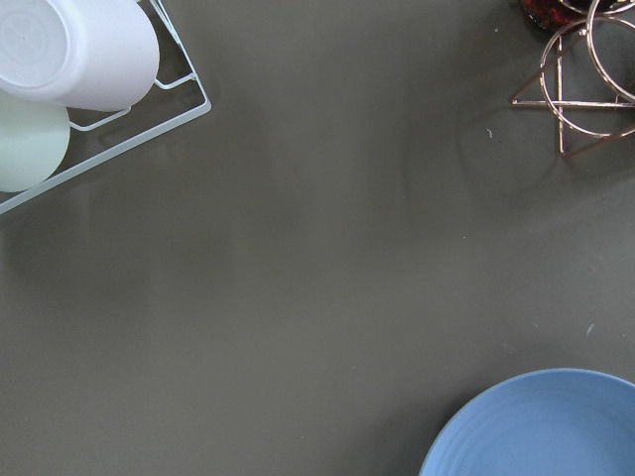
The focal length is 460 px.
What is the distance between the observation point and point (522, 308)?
0.367 m

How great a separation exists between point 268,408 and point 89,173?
23.7 cm

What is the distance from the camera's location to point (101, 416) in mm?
362

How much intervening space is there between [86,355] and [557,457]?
37.9cm

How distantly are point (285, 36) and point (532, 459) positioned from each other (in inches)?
15.43

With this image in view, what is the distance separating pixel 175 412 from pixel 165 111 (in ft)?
0.788

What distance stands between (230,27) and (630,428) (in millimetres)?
449

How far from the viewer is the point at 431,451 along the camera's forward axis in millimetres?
340

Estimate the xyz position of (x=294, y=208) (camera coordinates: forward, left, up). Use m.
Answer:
(0.371, 0.019, 0.026)

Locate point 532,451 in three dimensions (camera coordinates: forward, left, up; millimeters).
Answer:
(360, -168, -165)

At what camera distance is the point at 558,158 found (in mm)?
373

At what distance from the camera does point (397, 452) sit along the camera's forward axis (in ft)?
1.183

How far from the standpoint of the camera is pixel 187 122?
0.376 meters

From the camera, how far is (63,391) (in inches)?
14.30

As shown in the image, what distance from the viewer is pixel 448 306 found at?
0.366 m

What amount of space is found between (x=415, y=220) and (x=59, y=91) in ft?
0.843

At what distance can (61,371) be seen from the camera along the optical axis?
364mm

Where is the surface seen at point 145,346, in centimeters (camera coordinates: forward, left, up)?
(36.5, 13.7, -8.4)
